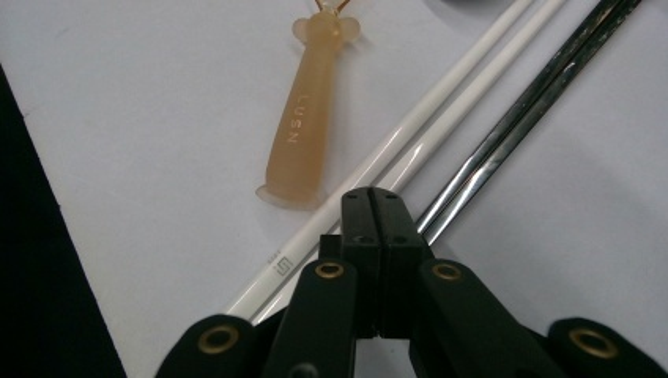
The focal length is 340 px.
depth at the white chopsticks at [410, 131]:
0.123 m
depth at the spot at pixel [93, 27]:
0.161 m
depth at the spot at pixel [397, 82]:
0.132 m
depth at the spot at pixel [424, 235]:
0.111 m
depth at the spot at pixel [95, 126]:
0.140 m
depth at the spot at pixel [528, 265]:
0.103 m
